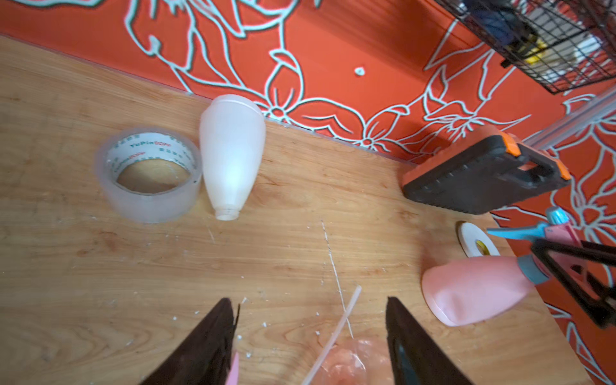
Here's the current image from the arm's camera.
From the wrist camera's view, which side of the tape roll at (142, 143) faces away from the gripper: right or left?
left

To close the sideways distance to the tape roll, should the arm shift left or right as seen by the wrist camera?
left

